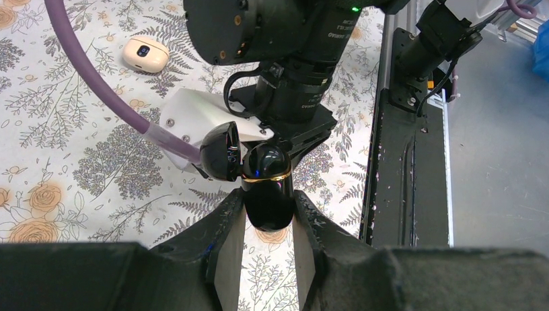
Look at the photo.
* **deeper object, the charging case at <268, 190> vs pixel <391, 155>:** Pixel <391, 155>.
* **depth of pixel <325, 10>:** 7 inches.
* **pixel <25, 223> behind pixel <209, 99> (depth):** 2 inches.
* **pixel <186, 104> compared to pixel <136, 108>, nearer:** Pixel <186, 104>.
